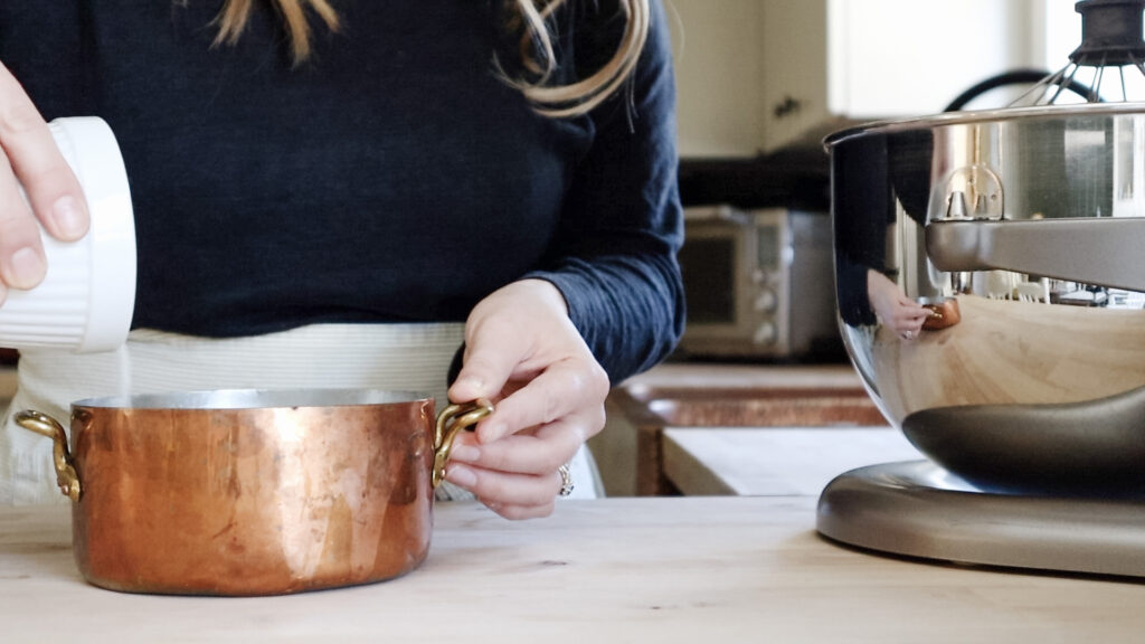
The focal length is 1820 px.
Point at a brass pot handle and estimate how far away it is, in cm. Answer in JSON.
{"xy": [56, 448], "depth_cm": 79.8}
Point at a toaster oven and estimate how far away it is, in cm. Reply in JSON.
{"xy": [758, 284], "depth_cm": 263.8}
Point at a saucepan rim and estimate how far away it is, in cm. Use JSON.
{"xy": [249, 398], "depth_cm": 90.9}
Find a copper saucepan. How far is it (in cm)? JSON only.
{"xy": [253, 486], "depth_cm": 75.8}
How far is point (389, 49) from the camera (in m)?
1.155
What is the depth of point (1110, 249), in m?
0.794
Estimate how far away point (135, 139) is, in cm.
111.1
